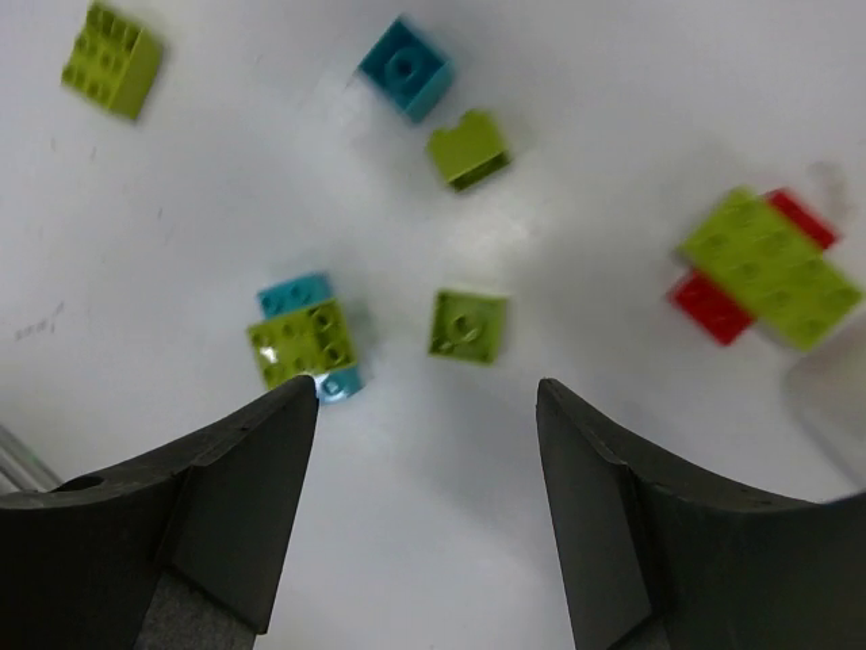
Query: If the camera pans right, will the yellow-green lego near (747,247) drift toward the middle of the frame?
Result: yes
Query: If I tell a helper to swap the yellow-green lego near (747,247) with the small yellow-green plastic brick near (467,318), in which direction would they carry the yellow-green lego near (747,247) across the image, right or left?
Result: left
